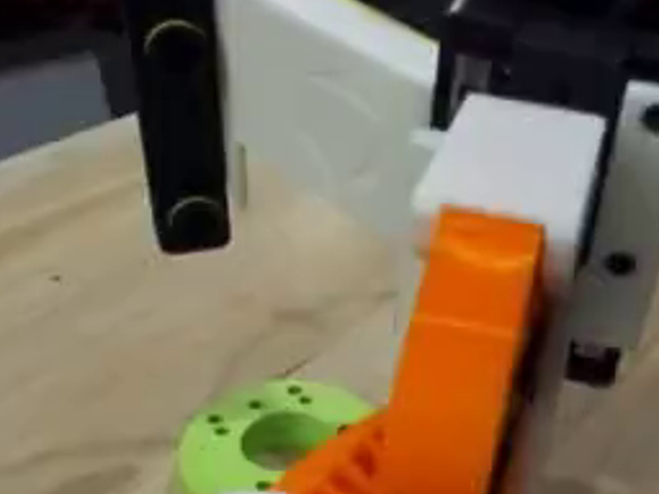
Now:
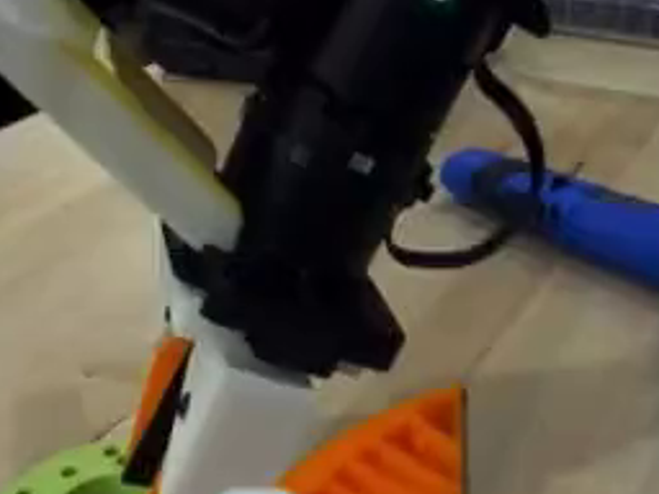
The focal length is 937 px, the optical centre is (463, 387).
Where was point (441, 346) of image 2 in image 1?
hidden
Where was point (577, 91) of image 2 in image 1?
out of view
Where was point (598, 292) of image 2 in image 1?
out of view
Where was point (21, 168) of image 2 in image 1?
hidden
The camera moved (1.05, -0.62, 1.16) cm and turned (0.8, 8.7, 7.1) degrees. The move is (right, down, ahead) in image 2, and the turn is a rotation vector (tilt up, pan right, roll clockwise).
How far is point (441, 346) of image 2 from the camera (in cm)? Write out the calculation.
Match in image 1: hidden, so can't triangulate
Depth ≈ 50.9 cm
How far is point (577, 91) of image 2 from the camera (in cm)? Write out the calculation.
Match in image 1: out of view, so can't triangulate
Depth ≈ 84.9 cm
